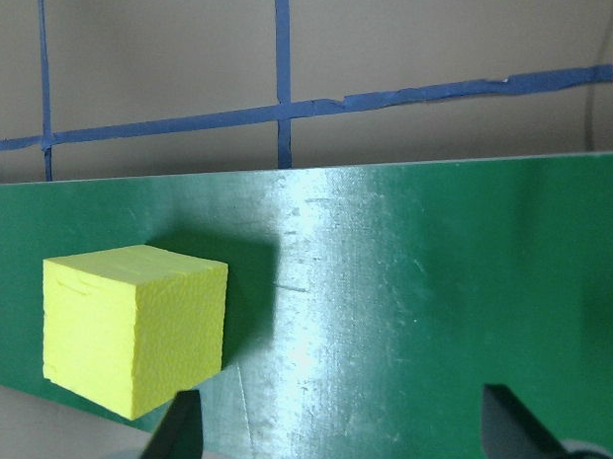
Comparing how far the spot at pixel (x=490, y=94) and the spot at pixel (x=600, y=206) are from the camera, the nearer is the spot at pixel (x=600, y=206).
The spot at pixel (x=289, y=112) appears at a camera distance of 29.4 cm.
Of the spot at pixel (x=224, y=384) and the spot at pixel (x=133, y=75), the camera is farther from the spot at pixel (x=133, y=75).
